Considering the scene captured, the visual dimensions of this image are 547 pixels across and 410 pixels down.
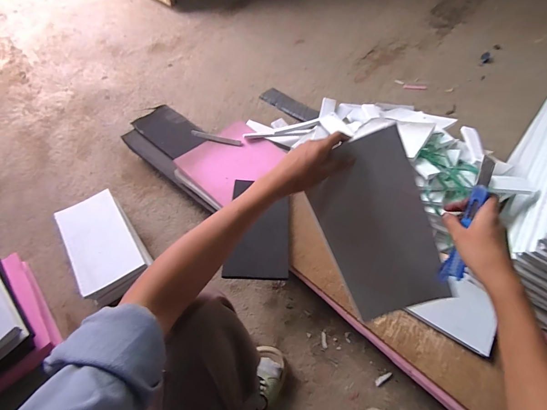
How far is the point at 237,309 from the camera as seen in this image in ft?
2.512

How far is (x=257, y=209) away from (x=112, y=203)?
24.31 inches

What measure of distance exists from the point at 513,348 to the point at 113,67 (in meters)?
1.620

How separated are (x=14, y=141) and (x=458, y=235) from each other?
55.31 inches

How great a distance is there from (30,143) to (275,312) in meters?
1.064

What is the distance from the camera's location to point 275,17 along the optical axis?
5.253ft

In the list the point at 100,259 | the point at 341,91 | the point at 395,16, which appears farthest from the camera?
the point at 395,16

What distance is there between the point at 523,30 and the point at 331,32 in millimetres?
849

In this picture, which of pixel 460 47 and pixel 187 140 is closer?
pixel 187 140

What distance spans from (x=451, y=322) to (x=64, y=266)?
0.962 metres

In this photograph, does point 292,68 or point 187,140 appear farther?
point 292,68

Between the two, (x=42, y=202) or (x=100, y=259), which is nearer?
(x=100, y=259)

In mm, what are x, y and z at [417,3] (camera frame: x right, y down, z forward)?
(748, -1048, 1606)

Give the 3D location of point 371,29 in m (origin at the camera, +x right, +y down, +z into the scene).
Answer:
(0.468, -0.841, 1.483)

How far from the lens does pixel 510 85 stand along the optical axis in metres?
1.216

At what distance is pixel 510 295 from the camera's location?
1.025 feet

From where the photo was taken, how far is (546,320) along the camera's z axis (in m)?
0.652

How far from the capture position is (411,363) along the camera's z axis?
2.018 ft

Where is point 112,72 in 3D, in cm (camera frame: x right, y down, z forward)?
(-70.4, -57.7, 135.1)

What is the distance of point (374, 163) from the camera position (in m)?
0.438

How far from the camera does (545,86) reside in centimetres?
118.5

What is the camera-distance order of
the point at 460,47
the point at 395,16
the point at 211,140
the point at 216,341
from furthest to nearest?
1. the point at 395,16
2. the point at 460,47
3. the point at 211,140
4. the point at 216,341

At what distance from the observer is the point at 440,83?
4.115 ft
